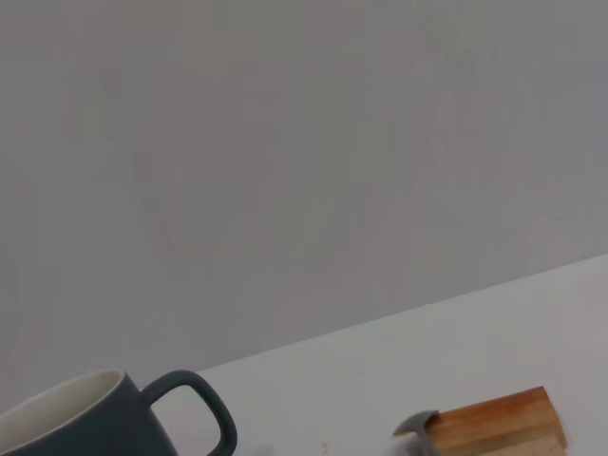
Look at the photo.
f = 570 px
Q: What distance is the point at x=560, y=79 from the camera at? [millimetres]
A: 423 mm.
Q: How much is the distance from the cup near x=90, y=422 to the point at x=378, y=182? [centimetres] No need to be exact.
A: 29 cm.
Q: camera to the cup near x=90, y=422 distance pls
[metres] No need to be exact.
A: 0.25 m.
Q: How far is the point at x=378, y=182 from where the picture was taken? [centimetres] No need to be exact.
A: 46 cm.
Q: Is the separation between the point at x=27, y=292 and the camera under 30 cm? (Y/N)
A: N.
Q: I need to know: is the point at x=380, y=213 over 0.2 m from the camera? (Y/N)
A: Y.
